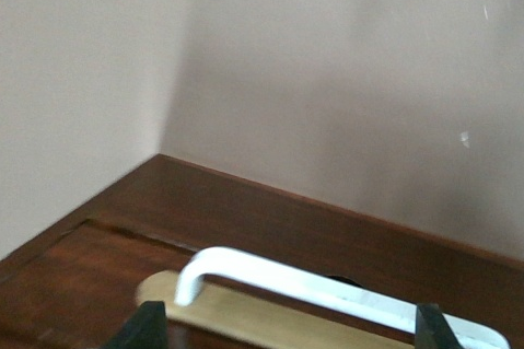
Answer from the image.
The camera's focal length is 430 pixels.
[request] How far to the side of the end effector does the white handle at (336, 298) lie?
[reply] Approximately 0.8 inches to the right.
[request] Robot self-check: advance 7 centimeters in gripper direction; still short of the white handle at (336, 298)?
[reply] nope
